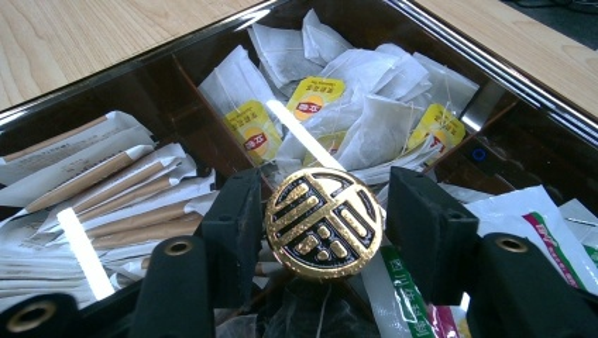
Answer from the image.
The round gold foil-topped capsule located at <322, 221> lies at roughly 0.07 m from the camera.
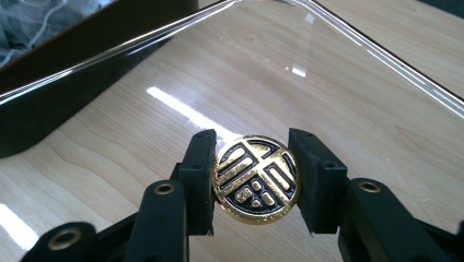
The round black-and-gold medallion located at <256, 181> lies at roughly 0.07 m from the camera.
